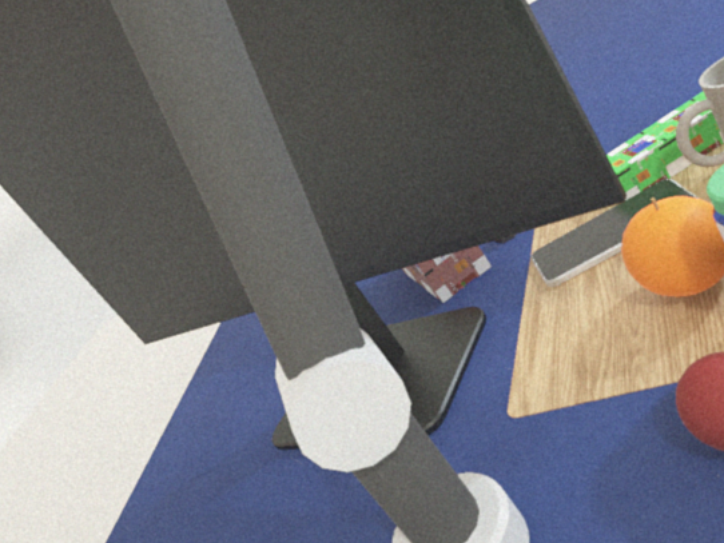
What's the z-distance of the surface at 373,442 from the camera (mm)? Just the number.
356
What's the depth of the phone seen at 597,236 in this frame (mm)? Just the number.
646
I want to know how far the monitor seen at 359,103 is from the camera. I need it in mm. Just the number.
474
